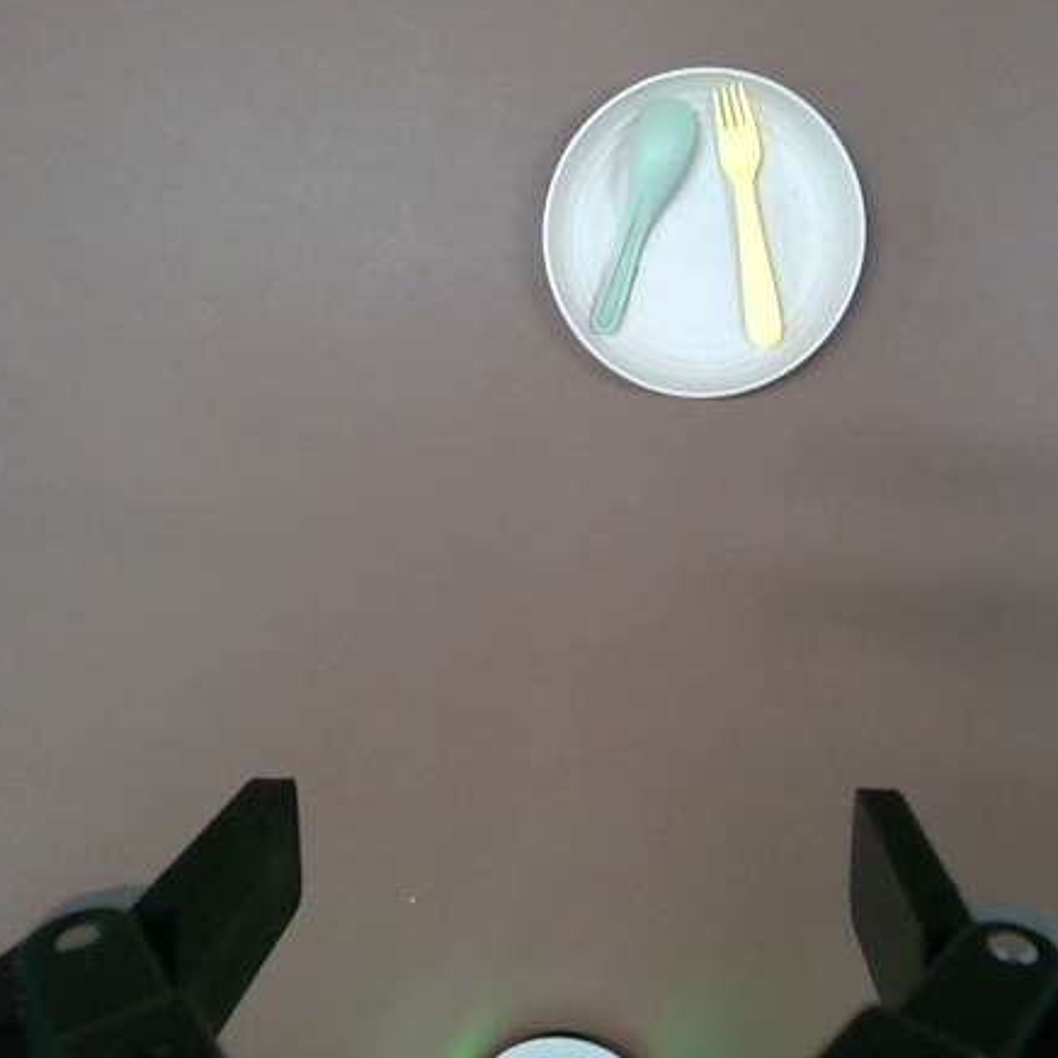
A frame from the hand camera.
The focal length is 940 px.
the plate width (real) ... 203 mm
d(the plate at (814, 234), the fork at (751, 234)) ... 41 mm
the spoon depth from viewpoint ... 595 mm
